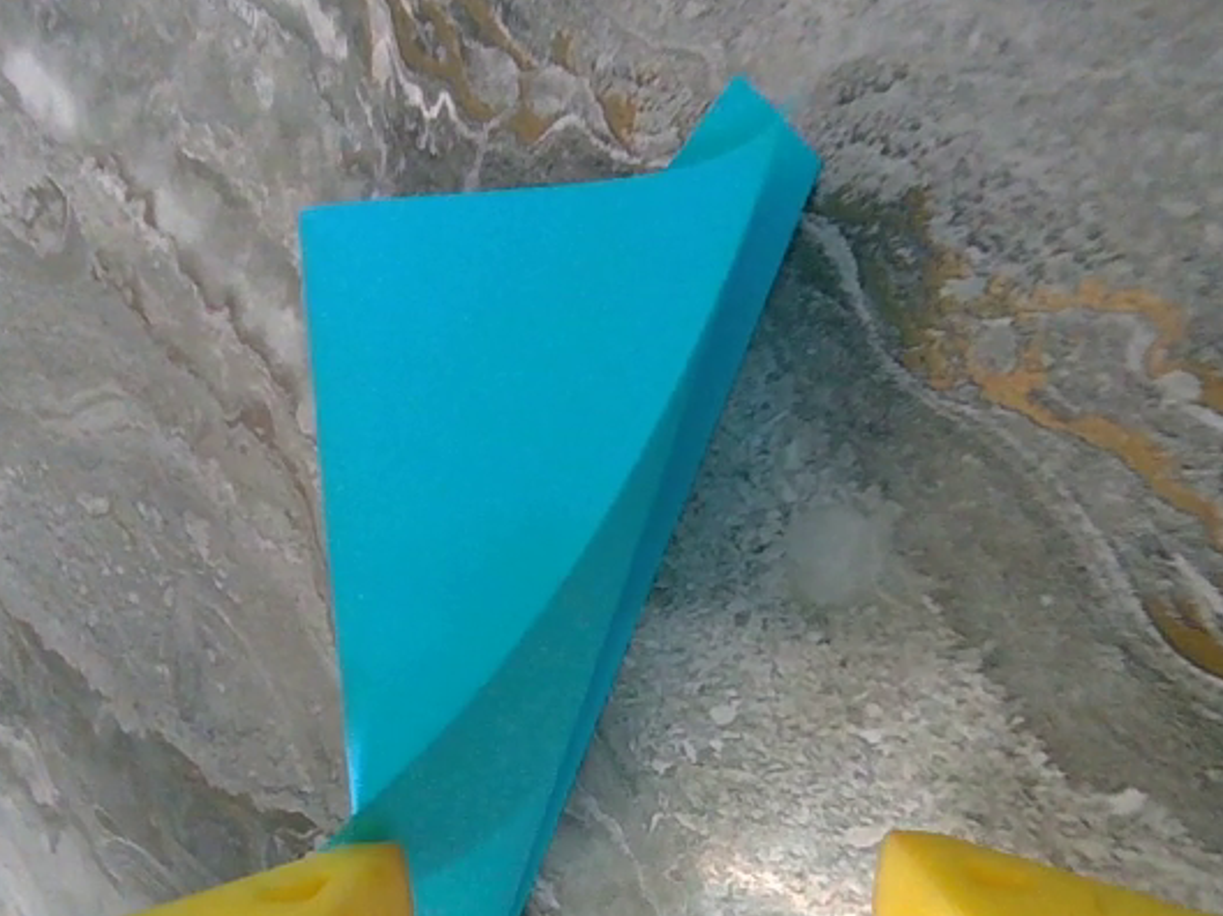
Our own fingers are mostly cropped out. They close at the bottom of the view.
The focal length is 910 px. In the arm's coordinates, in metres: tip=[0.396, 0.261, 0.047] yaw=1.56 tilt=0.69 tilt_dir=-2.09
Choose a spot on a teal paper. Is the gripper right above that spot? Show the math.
Teal paper: at (530, 348)
Where the gripper would land: (770, 791)
Error right in the image ≈ -0.024 m
Error up in the image ≈ 0.056 m
Image right, in the arm's axes = (cos(yaw), sin(yaw)) = (cos(1.56), sin(1.56)) = (0.011, 1.000)
Image up, in the arm's axes = (-sin(yaw), cos(yaw)) = (-1.000, 0.011)
Move = error right · image right + error up · image up = -0.024 · (0.011, 1.000) + 0.056 · (-1.000, 0.011) = (-0.056, -0.023) m
New position = tip + move = (0.396, 0.261) + (-0.056, -0.023) = (0.340, 0.238) m
Length of the move = √((-0.056)² + (-0.023)²) = 0.061 m
Lined up (within 0.02 m)? 0.061 ≥ 0.02, so no
